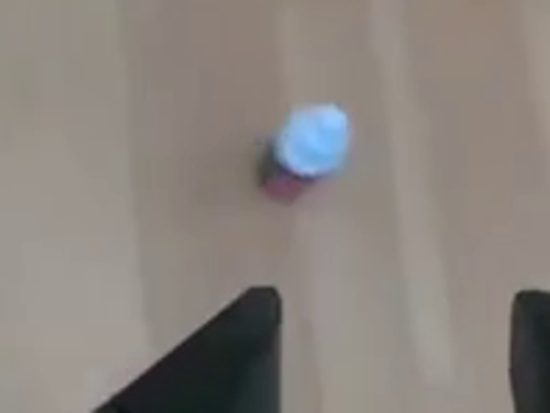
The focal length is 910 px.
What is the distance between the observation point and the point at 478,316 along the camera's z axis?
0.29 meters

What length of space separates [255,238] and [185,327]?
0.03 m

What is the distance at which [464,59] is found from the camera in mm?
310

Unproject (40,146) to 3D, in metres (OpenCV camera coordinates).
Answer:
(-0.068, -0.018, 0.266)

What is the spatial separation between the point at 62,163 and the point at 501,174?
0.14m

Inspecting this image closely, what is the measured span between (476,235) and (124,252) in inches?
4.47

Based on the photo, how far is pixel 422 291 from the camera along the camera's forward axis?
0.28m

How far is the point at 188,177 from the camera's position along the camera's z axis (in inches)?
10.82

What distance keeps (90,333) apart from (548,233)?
153mm

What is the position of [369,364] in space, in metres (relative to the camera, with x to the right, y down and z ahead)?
(0.029, 0.048, 0.275)

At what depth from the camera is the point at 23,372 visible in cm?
25.0

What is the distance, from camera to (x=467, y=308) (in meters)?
0.29

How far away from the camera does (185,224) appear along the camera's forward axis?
0.27 metres

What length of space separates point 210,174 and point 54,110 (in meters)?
0.05

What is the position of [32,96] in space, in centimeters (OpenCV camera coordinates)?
(-7.1, -3.3, 26.9)

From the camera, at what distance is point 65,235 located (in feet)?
0.86

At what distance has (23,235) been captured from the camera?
259 millimetres

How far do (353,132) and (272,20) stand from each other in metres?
0.04
